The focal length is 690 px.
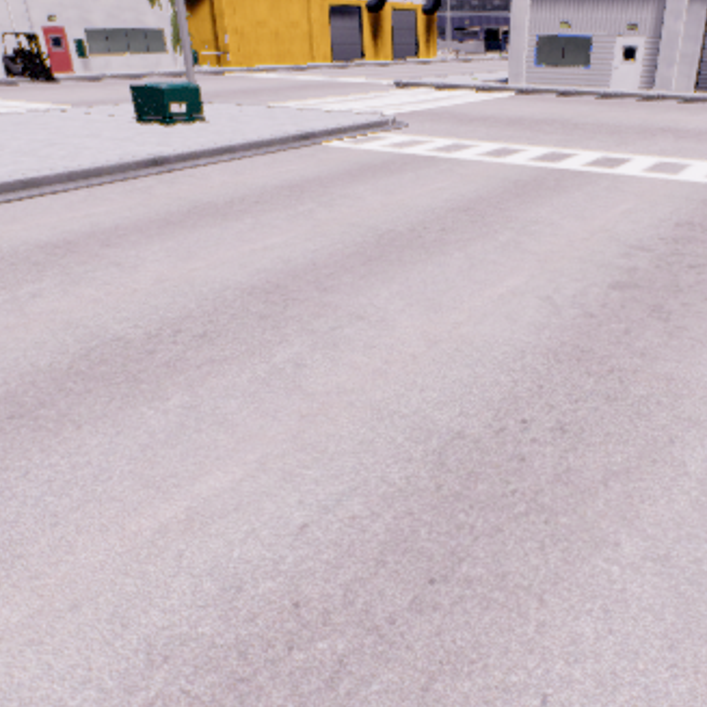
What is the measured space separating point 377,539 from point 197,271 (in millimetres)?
5901

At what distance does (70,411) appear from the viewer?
5.80m

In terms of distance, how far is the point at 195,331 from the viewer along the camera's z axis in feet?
23.9

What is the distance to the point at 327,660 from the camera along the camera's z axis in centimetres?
325

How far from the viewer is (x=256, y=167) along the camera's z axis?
16278 millimetres

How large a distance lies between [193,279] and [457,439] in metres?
4.87

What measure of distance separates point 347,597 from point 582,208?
33.2 feet

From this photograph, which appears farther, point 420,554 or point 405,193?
point 405,193

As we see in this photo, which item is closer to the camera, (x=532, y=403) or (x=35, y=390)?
(x=532, y=403)

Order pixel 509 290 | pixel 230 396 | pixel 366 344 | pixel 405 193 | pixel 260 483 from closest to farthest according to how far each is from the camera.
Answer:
1. pixel 260 483
2. pixel 230 396
3. pixel 366 344
4. pixel 509 290
5. pixel 405 193

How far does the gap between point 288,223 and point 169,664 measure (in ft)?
28.9

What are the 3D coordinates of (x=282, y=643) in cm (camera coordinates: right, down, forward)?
(-34, 144, 338)

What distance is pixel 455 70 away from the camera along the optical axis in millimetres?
59719

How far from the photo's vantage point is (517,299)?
786 centimetres

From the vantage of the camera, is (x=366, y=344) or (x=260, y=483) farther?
(x=366, y=344)

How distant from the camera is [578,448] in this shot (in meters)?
4.86

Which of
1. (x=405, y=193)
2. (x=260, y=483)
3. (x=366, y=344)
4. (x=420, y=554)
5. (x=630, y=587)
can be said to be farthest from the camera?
(x=405, y=193)

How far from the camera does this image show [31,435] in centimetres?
547

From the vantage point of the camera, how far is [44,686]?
129 inches

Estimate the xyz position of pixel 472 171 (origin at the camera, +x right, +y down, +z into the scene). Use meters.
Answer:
(2.70, -3.94, 15.51)

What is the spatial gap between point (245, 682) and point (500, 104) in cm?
3075

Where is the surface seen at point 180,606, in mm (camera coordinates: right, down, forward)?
(-892, 1344, 3677)

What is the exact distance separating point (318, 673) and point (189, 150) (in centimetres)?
1514
